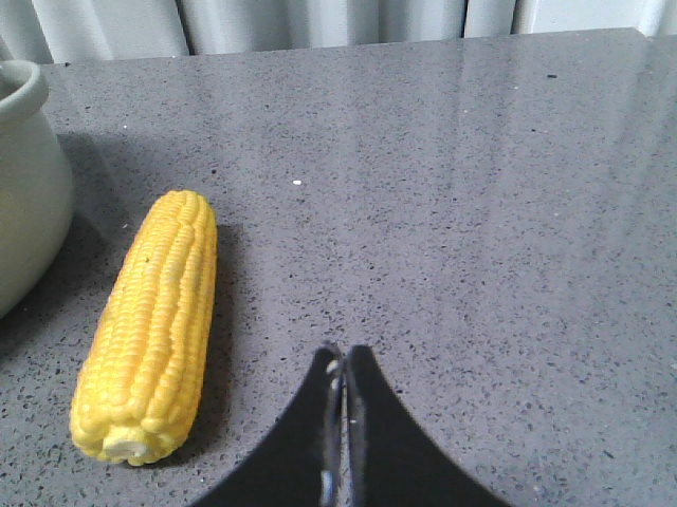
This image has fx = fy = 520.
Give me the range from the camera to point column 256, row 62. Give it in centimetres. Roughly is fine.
about 55 cm
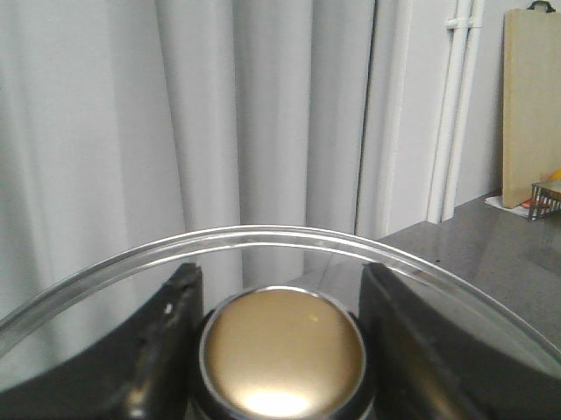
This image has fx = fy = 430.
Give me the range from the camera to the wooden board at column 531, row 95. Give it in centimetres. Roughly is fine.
about 91 cm
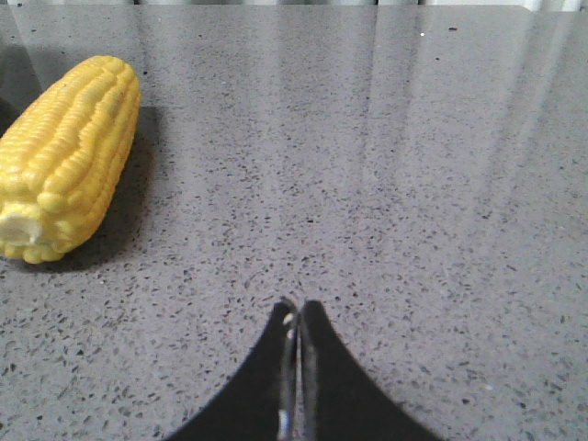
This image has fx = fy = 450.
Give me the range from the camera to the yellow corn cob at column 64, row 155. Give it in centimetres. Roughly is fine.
about 18 cm
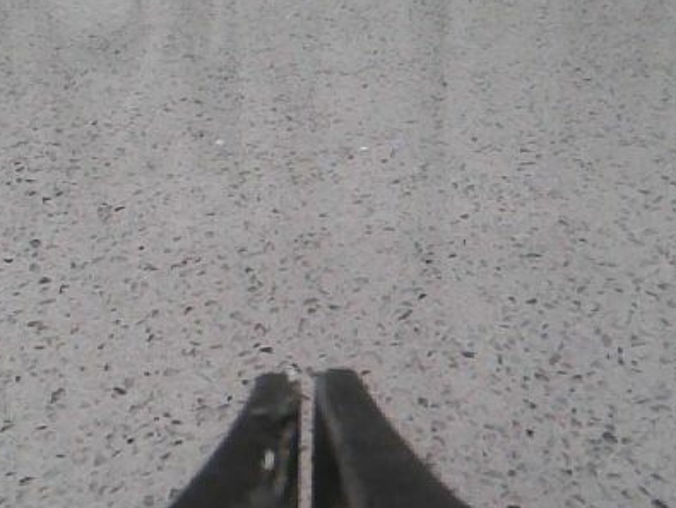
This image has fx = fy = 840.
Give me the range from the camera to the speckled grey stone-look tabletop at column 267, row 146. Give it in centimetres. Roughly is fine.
about 28 cm
